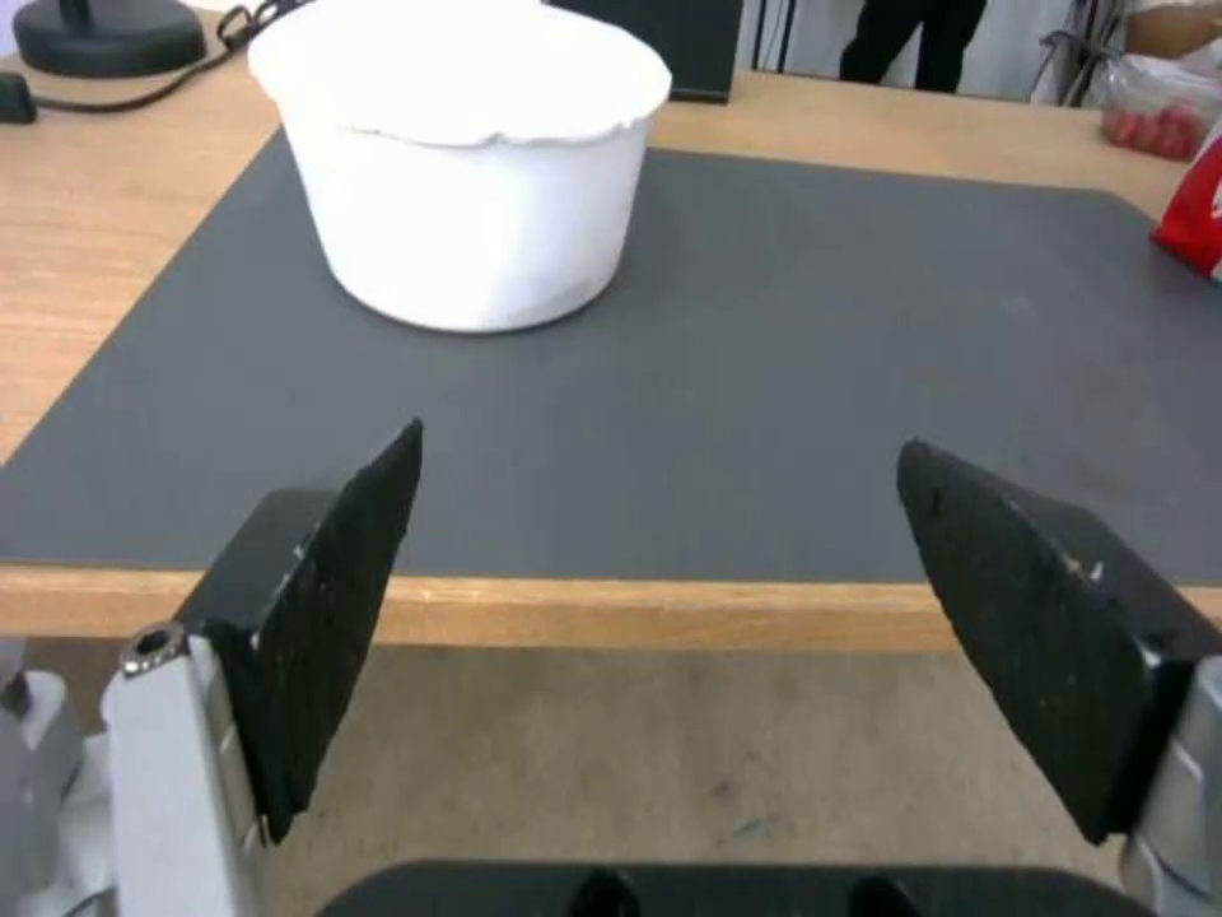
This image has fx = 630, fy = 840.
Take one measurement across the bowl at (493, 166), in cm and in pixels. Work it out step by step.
Physical span ≈ 17.5 cm
Edge pixels: (297, 166), (640, 166)
Span in pixels = 640 - 297 = 343 px
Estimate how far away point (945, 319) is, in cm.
40.5
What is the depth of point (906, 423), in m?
0.329
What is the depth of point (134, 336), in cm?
31.4
